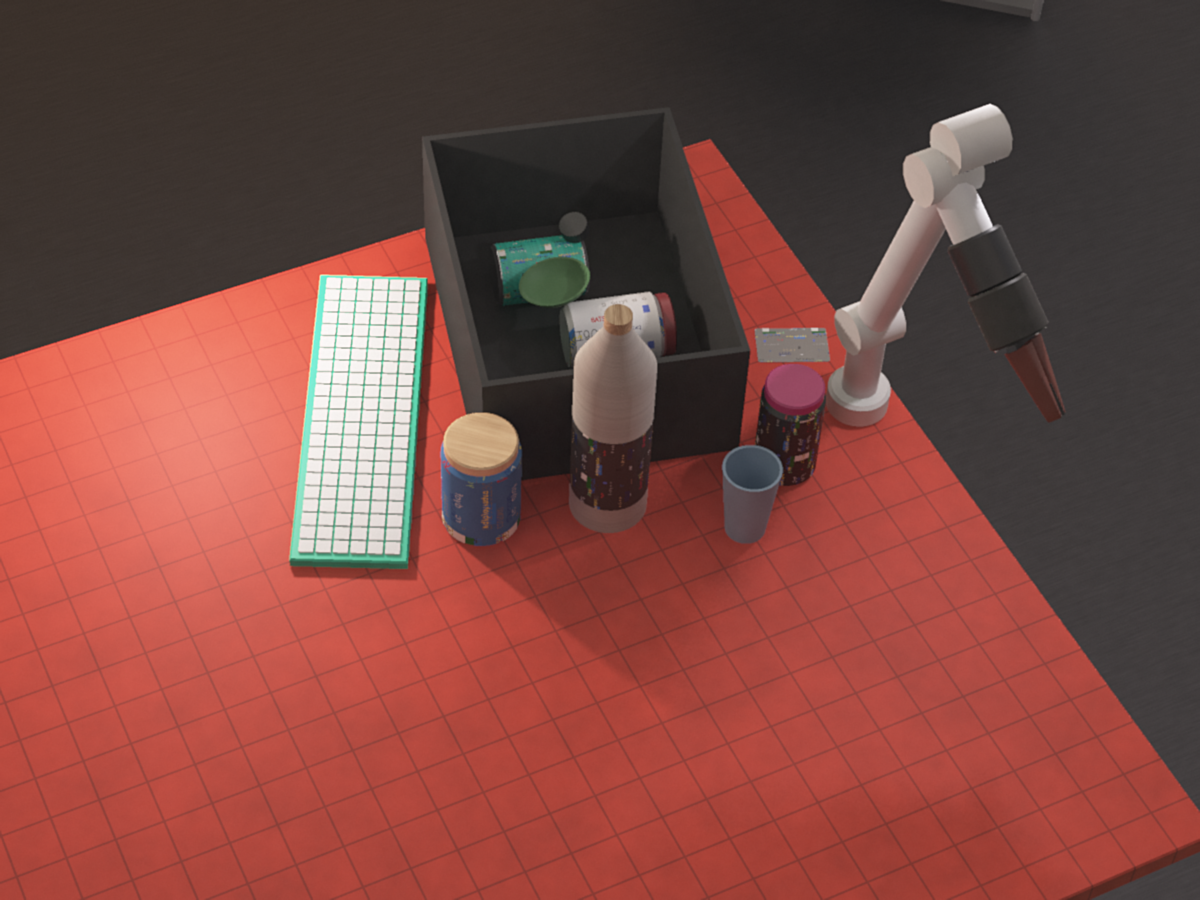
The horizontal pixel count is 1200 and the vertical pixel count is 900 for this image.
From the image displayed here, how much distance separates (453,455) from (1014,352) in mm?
613

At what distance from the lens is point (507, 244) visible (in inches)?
117.71

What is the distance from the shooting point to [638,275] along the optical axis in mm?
3062

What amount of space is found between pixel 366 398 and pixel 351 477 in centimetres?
11.9

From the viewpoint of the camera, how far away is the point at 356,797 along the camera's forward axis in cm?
257.7

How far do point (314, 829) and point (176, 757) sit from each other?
170 mm

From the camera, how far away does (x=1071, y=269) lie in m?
4.105

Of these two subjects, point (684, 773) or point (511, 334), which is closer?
point (684, 773)

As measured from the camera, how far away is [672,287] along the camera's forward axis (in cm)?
305.1

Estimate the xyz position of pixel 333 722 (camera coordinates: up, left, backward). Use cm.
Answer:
(-28.6, 28.0, -263.4)

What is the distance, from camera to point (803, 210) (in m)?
4.172

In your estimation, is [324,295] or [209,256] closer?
[324,295]

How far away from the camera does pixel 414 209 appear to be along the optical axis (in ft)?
13.593

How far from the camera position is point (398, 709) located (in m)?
2.648

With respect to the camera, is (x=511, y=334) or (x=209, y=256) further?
(x=209, y=256)

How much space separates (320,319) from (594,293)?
33.2cm

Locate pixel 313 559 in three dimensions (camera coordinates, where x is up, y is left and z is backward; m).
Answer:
(-0.120, 0.314, -2.754)
